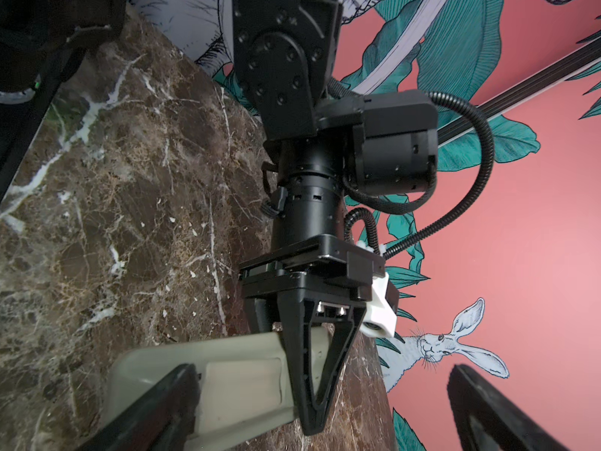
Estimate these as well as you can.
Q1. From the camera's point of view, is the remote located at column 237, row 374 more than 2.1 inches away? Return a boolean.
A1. True

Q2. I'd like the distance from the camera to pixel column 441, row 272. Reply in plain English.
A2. Relative to the camera, pixel column 441, row 272 sits at a depth of 26.2 inches.

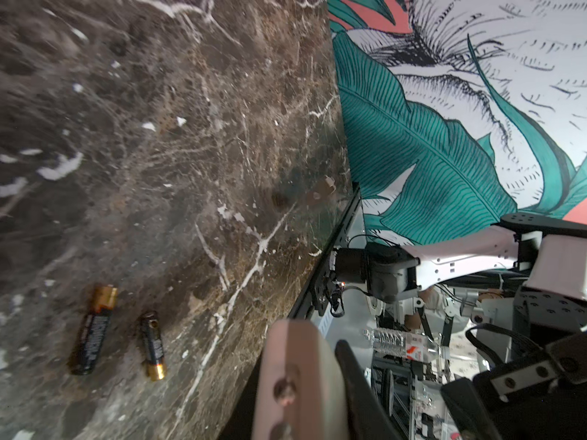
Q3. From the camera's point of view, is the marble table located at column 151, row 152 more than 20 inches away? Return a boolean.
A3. False

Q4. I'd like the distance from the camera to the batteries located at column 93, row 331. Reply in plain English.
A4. Relative to the camera, the batteries located at column 93, row 331 sits at a depth of 5.6 inches.

